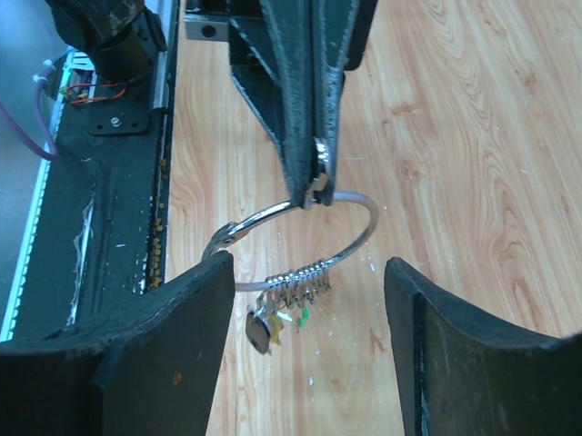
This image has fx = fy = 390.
[INFO] lens-to-pixel (303, 84) distance (centimeters): 12.1
[INFO] pixel (283, 139) z distance from camera (centimeters): 14.3
[INFO] pixel (416, 259) farther than pixel (194, 363) by (centimeters): 29.5
[INFO] closest between pixel (551, 251) and pixel (447, 115): pixel (551, 251)
[INFO] pixel (91, 98) z distance from camera (centimeters): 49.7
[INFO] direct distance pixel (283, 139)–pixel (91, 98) (centimeters): 44.4
[INFO] measured distance pixel (194, 363) to pixel (447, 115) (centimeters): 46.0
